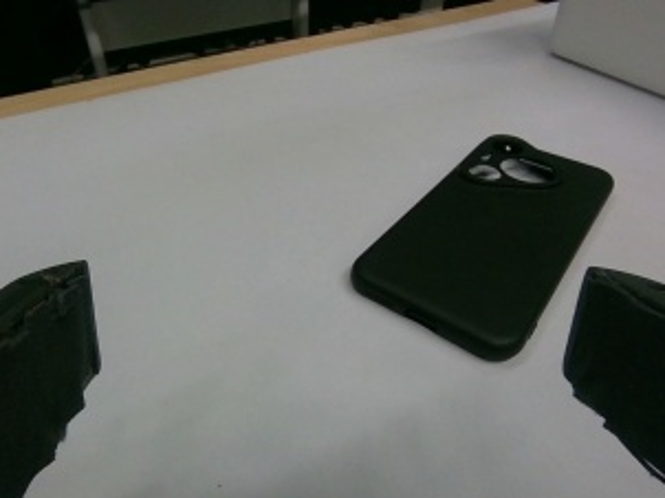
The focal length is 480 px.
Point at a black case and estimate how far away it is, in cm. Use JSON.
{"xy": [485, 241], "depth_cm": 22.4}
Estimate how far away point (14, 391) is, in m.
0.067
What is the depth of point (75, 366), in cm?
8.4
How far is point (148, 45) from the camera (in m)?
1.598
